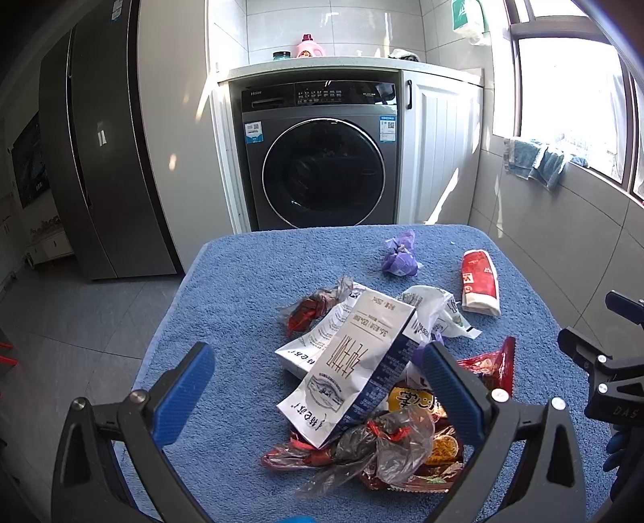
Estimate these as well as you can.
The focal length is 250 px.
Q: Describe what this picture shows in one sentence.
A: A pile of crumpled wrappers and packaging lies on a blue cloth-covered surface between black gripper fingers, with a dark front-loading washing machine and a tall dark fridge-like cabinet behind it.
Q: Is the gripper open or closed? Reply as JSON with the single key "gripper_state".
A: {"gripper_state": "open"}
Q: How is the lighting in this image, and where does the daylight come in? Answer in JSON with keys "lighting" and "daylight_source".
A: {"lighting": "bright, with an overexposed window and patches of sunlight", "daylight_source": "window at the upper right"}
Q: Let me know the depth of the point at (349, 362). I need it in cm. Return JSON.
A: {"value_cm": 17.5}
